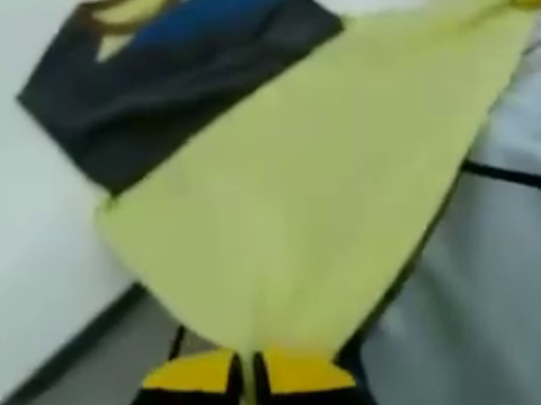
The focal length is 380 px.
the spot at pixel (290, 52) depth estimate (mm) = 377
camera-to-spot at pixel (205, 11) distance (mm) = 375
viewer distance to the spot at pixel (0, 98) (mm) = 291
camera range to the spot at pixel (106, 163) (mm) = 306
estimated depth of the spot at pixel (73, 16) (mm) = 328
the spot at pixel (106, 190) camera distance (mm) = 301
